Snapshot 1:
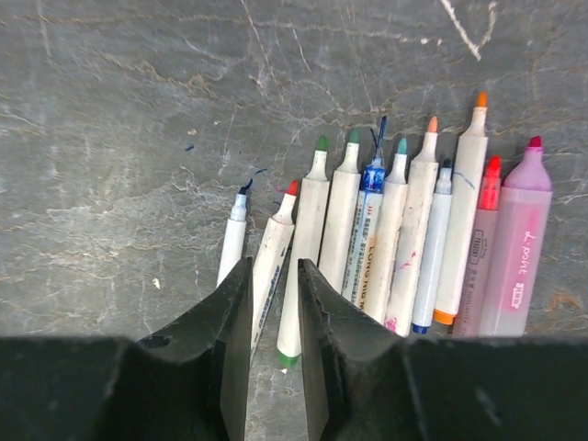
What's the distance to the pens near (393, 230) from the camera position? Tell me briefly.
The depth is 0.188 metres.
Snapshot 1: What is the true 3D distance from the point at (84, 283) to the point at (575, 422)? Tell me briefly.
0.200 metres
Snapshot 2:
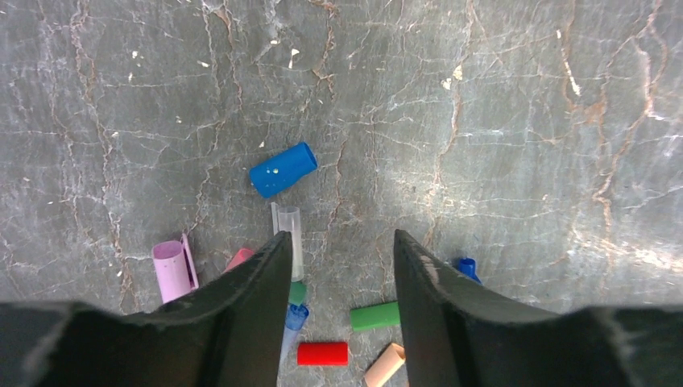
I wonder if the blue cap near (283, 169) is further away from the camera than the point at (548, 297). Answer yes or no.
no
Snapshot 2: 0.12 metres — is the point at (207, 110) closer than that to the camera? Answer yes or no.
no
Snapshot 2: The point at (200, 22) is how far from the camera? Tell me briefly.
That's 0.159 metres.
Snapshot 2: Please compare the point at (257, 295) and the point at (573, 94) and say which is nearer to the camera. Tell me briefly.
The point at (257, 295) is the nearer one.
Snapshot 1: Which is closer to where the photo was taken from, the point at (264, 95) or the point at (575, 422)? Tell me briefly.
Going with the point at (575, 422).
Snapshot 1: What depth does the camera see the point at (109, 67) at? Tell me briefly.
0.172 metres from the camera.
